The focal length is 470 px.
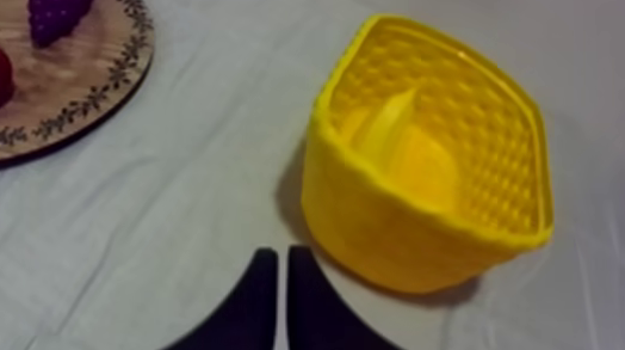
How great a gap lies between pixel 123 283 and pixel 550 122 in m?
0.578

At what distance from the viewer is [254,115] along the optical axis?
0.396 metres

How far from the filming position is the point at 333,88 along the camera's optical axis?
288mm

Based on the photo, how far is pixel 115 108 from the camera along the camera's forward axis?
34.7 cm

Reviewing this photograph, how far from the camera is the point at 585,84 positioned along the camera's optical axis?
0.566 meters

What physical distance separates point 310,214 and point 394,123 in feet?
0.429

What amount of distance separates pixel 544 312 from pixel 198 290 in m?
0.305

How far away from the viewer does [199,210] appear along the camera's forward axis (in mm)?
320

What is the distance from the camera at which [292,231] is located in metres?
0.338

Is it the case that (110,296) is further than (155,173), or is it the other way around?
(155,173)

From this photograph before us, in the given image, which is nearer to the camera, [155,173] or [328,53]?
[155,173]

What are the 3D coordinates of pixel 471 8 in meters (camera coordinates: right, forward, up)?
(0.211, 0.559, 0.219)

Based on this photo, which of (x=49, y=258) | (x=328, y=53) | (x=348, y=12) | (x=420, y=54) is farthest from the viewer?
(x=348, y=12)

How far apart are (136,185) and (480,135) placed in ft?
1.014

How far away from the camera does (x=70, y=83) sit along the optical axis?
1.118 ft

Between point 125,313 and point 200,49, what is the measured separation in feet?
0.872

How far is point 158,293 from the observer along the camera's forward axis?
0.272 meters

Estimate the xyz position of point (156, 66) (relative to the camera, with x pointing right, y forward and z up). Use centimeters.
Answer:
(-13.9, 39.3, 9.8)

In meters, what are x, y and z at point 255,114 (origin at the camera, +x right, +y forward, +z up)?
(-0.049, 0.398, 0.053)

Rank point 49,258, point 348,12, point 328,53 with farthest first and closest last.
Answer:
1. point 348,12
2. point 328,53
3. point 49,258

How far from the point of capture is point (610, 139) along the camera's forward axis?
59.8 cm

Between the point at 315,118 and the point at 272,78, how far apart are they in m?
0.176
